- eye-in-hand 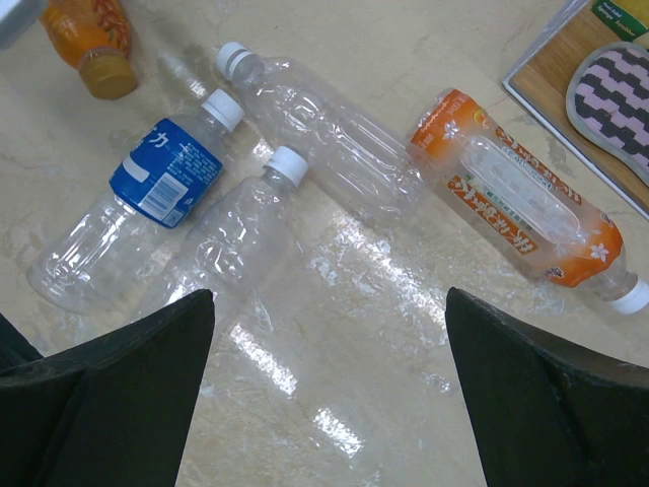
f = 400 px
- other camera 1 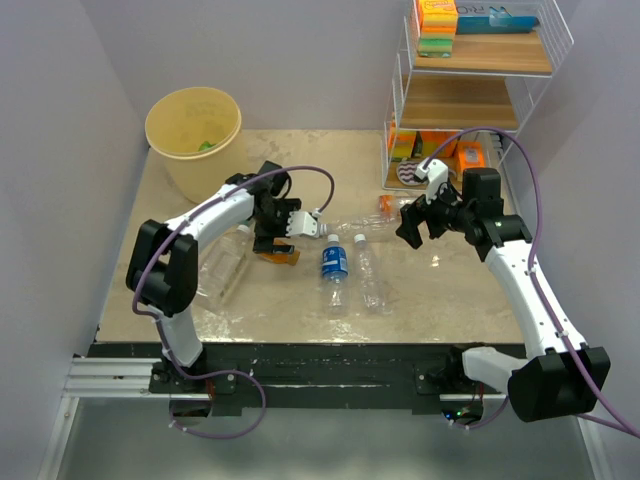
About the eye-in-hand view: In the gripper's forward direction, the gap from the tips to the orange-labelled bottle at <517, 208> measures 12.9cm.
